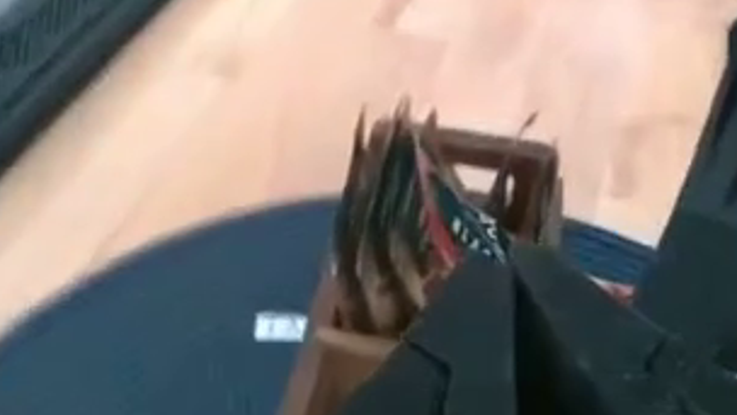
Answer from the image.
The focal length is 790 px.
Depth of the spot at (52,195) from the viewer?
That's 34.9 centimetres.
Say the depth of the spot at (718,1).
I'd estimate 44.4 centimetres.
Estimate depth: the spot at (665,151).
36.8 centimetres.
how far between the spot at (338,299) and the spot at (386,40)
It's about 20.5 centimetres.
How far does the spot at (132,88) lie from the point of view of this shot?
Looks like 39.2 centimetres.
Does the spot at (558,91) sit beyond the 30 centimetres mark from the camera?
yes
